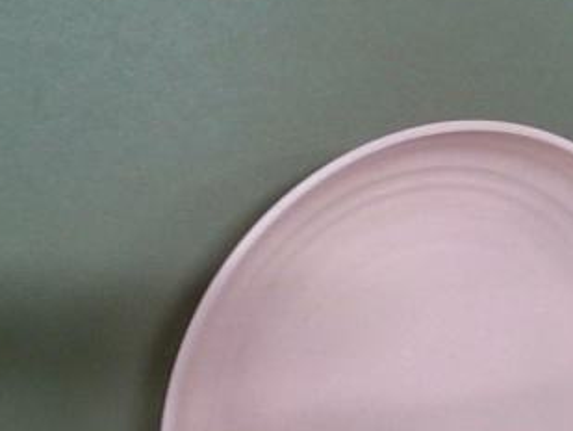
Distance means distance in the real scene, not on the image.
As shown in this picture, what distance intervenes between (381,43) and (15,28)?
4.34 inches

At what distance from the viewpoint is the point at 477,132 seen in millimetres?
222

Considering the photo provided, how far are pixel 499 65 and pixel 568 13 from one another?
0.035m

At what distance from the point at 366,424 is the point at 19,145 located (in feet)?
0.457

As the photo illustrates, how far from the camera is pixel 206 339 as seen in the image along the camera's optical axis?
20.3 cm

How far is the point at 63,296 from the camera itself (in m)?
0.212

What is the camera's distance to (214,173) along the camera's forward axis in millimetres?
223

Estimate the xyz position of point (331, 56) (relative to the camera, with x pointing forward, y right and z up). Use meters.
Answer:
(0.232, 0.015, 0.051)

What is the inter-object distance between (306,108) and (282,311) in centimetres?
6.4

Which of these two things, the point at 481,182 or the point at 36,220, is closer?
the point at 36,220

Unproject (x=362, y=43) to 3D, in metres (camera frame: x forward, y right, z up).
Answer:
(0.235, 0.025, 0.056)

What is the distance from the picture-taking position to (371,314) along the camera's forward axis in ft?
0.779

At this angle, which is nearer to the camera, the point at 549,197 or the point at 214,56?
the point at 214,56

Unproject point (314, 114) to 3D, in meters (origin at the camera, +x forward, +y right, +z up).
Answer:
(0.231, 0.009, 0.032)

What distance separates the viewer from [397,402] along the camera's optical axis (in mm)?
242

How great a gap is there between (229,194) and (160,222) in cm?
2.3

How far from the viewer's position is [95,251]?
214 millimetres

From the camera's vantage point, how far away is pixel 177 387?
0.640 feet

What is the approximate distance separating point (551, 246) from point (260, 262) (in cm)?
11.0

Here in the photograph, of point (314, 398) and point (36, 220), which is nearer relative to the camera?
point (36, 220)

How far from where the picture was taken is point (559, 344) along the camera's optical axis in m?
0.259
